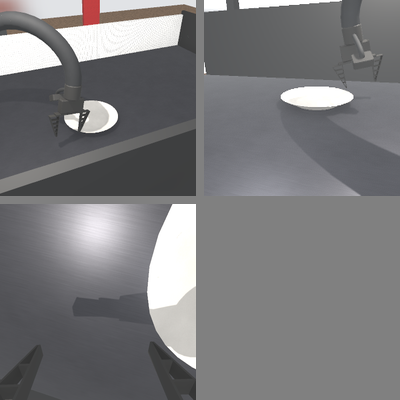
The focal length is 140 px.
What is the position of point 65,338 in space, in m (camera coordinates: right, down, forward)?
(-0.043, 0.049, 0.192)

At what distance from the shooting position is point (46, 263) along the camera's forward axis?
0.136 metres

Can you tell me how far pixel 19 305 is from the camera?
0.176 metres

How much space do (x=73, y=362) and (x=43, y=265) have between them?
0.152m

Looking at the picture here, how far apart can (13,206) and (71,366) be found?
0.695ft

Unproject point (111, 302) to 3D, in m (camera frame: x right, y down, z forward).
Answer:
(0.013, 0.001, 0.145)

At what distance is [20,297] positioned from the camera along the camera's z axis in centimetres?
16.7

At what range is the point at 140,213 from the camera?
0.329 ft

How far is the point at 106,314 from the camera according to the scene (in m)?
0.155

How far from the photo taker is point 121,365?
7.81 inches

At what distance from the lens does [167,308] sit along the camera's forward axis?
0.114 meters

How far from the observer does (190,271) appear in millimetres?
105

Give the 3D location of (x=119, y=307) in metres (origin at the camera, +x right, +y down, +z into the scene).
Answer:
(0.022, 0.005, 0.146)

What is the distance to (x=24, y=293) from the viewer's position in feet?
0.535

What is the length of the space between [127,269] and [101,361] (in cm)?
14.0

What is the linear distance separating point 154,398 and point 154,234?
240 mm

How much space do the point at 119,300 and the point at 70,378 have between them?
183 millimetres
